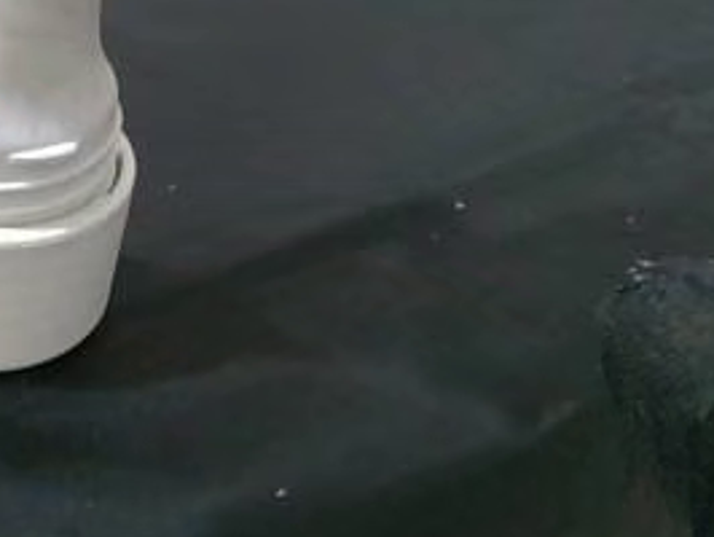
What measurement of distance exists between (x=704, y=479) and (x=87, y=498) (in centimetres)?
13.5

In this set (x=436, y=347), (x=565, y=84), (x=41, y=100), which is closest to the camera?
(x=41, y=100)

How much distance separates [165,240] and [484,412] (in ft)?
0.277

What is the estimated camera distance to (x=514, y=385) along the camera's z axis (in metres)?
0.252

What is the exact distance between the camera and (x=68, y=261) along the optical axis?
0.678ft

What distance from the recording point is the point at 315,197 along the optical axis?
29.2cm

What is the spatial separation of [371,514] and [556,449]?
0.163 ft

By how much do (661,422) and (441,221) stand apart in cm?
20.6

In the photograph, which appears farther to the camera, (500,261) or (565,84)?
(565,84)

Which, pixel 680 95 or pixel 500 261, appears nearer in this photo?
pixel 500 261

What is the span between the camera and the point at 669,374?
9.2cm

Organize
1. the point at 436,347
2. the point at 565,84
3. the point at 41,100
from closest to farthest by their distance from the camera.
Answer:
1. the point at 41,100
2. the point at 436,347
3. the point at 565,84

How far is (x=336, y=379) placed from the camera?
0.782 feet

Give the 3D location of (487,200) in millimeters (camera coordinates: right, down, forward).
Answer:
(35, -19, 312)

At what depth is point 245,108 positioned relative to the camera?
32.1 centimetres

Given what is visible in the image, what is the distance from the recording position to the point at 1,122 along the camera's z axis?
0.633ft

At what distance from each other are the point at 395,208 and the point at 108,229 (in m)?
0.104

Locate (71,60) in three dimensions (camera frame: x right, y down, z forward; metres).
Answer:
(-0.053, -0.039, 0.198)

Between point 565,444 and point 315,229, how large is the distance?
80 millimetres

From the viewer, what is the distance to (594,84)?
39.0cm

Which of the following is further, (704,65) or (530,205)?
(704,65)

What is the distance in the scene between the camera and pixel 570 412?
25.0 centimetres

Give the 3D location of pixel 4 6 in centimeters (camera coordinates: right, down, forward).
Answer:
(-6.1, -4.5, 18.2)
